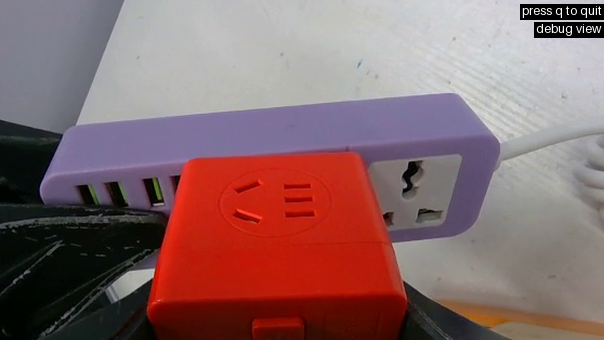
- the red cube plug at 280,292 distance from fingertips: 57 mm.
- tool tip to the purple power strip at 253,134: 48 mm.
